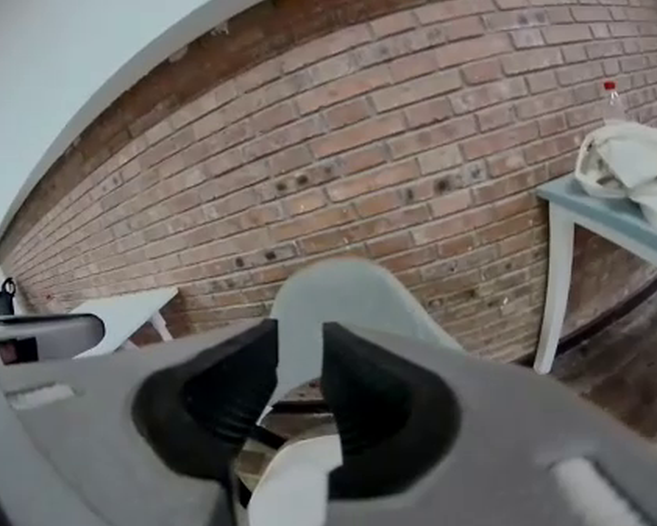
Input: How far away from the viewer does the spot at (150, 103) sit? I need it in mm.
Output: The depth is 483 millimeters.
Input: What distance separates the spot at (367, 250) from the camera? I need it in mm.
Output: Around 654 millimeters.
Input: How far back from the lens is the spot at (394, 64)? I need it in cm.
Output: Maybe 42.7 centimeters.
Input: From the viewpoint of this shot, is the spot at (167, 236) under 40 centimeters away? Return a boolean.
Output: False
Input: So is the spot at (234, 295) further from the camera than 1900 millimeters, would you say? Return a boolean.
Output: False
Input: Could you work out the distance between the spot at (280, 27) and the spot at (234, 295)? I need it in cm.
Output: About 81.2 centimeters, straight-line.
